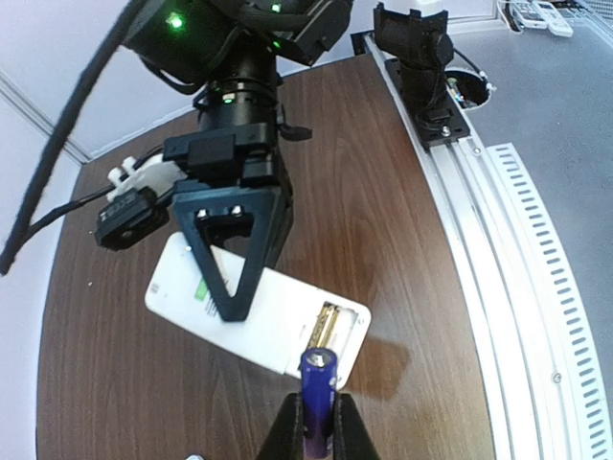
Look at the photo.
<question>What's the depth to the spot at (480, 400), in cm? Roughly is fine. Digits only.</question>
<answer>25</answer>
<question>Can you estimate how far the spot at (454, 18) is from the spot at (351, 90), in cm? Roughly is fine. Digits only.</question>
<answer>29</answer>
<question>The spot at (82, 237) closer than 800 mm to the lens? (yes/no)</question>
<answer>yes</answer>
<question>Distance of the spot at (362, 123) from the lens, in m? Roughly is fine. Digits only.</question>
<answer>0.43</answer>
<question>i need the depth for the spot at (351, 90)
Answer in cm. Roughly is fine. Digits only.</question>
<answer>47</answer>
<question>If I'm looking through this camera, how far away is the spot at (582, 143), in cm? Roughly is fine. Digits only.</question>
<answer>32</answer>
